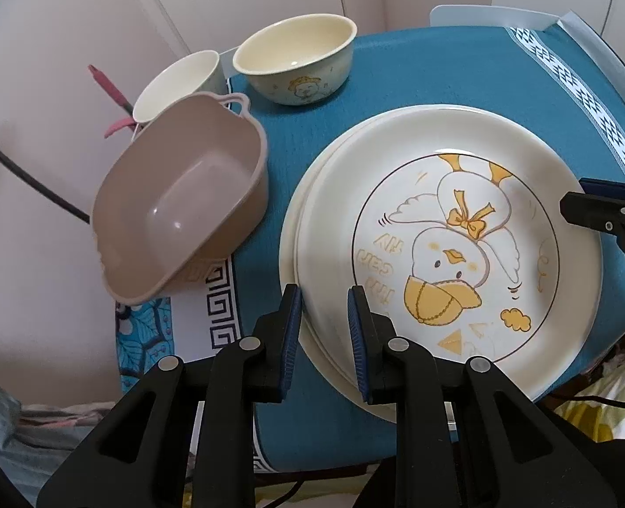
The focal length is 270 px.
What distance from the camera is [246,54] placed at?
0.772 ft

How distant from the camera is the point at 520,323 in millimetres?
122

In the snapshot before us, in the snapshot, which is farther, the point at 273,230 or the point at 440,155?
the point at 273,230

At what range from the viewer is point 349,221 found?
151 millimetres

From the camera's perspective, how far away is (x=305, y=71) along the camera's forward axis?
20.2 centimetres

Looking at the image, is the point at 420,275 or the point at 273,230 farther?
the point at 273,230

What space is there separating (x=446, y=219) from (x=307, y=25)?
0.905 feet

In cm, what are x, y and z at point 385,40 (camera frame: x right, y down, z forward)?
(10.1, -30.1, 28.4)

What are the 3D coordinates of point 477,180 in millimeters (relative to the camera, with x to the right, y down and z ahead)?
(106, -46, 146)

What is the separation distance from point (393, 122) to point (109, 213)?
270 mm

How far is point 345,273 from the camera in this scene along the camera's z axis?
144 mm

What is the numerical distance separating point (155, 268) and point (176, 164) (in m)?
0.112

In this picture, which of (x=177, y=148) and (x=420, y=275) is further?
(x=177, y=148)

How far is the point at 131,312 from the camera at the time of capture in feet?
0.732

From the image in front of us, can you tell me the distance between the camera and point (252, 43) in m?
0.235

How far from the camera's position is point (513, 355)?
4.54 inches

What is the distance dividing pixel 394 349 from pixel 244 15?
1.394m

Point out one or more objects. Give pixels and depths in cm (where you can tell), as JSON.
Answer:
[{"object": "cream duck bowl", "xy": [294, 61]}, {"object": "white bowl", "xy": [177, 83], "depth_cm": 27.9}, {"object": "pink utensil handle", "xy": [107, 83]}, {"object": "yellow duck drawing", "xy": [450, 237], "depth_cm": 14.8}]
